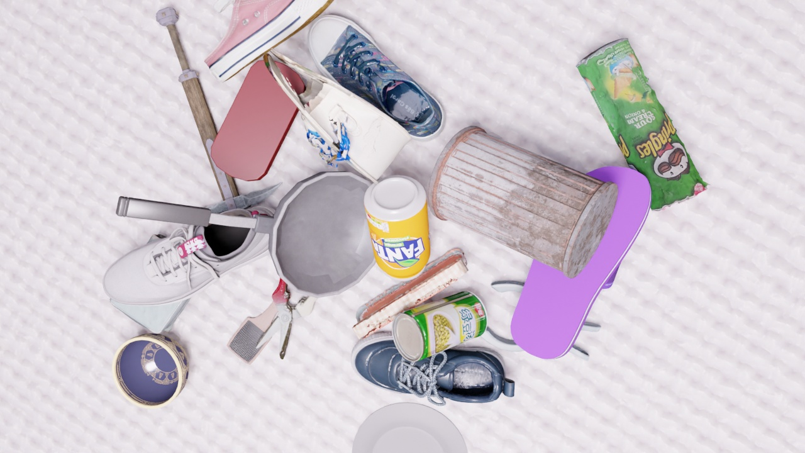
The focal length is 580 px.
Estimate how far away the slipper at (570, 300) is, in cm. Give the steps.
Edges: (633, 169), (524, 350)
Actual span across the line of sight ≈ 28.3 cm
Apparent span = √((633 - 524)² + (350 - 169)²) = 211 px
Depth = focal length · actual span / apparent span = 580 · 28.3 / 211 = 77.8 cm
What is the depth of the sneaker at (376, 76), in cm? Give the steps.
Edges: (312, 24), (438, 133)
Actual span across the line of sight ≈ 22.9 cm
Apparent span = √((438 - 312)² + (133 - 24)²) = 167 px
Depth = focal length · actual span / apparent span = 580 · 22.9 / 167 = 79.5 cm
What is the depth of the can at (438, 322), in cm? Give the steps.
Edges: (394, 343), (484, 306)
Actual span across the line of sight ≈ 13.2 cm
Apparent span = √((484 - 394)² + (343 - 306)²) = 97 px
Depth = focal length · actual span / apparent span = 580 · 13.2 / 97 = 78.9 cm
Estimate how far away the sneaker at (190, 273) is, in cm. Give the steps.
Edges: (111, 301), (244, 228)
Actual span across the line of sight ≈ 21.0 cm
Apparent span = √((244 - 111)² + (301 - 228)²) = 152 px
Depth = focal length · actual span / apparent span = 580 · 21.0 / 152 = 80.1 cm
